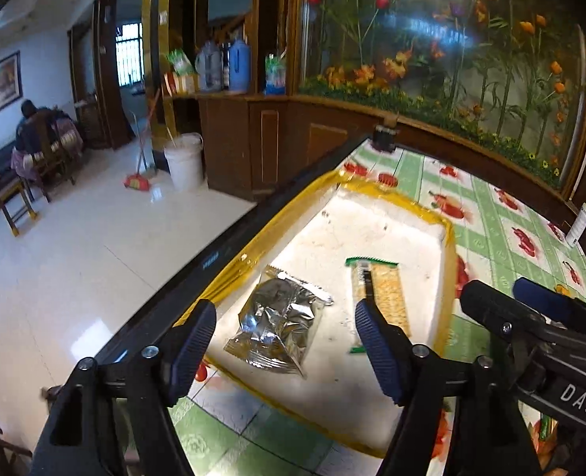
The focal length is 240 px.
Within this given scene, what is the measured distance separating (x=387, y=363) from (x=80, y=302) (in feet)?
4.984

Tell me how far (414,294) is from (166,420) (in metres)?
0.253

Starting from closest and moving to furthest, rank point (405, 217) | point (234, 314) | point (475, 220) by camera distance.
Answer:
point (234, 314), point (405, 217), point (475, 220)

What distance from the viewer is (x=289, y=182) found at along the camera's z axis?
1.300ft

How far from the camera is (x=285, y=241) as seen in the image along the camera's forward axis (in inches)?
10.65

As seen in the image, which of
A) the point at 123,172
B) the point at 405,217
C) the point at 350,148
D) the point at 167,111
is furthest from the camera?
the point at 123,172

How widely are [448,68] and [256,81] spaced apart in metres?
1.120

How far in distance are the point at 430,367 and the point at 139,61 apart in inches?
229.90

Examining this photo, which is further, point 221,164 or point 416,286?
point 221,164

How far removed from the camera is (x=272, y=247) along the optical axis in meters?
0.250

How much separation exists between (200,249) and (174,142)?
0.977m

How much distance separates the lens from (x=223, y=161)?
61.93 inches

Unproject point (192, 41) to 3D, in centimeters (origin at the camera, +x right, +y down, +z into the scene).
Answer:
(-80.3, -161.2, 137.5)

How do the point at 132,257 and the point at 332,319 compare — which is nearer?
the point at 332,319

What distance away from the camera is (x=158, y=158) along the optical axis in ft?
6.550

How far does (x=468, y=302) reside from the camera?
0.099m

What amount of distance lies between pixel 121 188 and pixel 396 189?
230.0 centimetres

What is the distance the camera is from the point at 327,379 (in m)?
0.169

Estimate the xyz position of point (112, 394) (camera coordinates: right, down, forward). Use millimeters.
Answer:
(-62, 55, 54)

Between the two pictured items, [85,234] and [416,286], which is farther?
[85,234]

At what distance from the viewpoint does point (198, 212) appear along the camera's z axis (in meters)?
1.583

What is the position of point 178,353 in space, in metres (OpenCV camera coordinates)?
(-0.039, 0.039, 0.070)

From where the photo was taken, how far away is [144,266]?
1.193 metres
